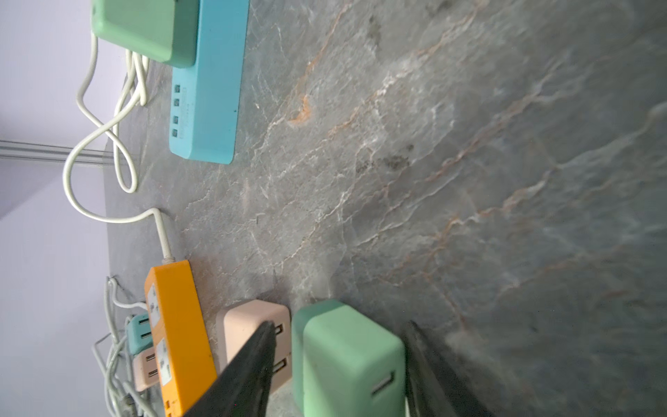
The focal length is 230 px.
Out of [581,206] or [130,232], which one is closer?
[581,206]

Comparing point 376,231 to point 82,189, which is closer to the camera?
point 376,231

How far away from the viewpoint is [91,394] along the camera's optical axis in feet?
1.915

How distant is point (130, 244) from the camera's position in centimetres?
45.0

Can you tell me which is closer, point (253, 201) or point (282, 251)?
point (282, 251)

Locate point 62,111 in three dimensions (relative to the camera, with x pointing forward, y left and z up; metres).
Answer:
(0.531, 0.623, 0.190)

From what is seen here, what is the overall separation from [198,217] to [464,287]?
237mm

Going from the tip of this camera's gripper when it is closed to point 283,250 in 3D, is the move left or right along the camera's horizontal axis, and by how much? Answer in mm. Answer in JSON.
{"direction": "left", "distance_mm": 32}

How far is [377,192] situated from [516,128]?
5.3 cm

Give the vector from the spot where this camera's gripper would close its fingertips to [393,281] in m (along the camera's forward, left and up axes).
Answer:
(0.007, -0.025, 0.018)

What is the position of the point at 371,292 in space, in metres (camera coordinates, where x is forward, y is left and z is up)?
(0.108, -0.016, -0.040)

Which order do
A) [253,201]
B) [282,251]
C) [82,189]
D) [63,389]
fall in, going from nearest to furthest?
[282,251]
[253,201]
[63,389]
[82,189]

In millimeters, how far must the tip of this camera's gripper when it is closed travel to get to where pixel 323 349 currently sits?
13

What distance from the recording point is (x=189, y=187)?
0.810 feet

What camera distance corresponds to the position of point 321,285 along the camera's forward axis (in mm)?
128

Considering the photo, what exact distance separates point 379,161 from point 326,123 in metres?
0.038

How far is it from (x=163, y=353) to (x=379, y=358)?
0.237m

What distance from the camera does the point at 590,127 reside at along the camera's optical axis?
6.4 cm

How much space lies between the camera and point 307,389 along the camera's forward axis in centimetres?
8.9

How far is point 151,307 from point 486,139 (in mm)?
308

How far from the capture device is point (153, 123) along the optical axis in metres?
0.333

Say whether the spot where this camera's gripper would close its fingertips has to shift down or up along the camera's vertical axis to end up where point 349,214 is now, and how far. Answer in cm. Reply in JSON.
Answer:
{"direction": "up", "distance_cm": 4.4}

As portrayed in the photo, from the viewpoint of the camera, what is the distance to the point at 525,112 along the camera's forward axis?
7.2 centimetres

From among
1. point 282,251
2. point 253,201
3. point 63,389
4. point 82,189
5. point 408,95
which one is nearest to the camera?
point 408,95

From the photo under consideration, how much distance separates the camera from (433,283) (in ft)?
0.296

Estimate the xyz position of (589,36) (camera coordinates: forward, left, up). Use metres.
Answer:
(0.063, -0.069, 0.042)

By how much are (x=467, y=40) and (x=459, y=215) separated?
0.057 meters
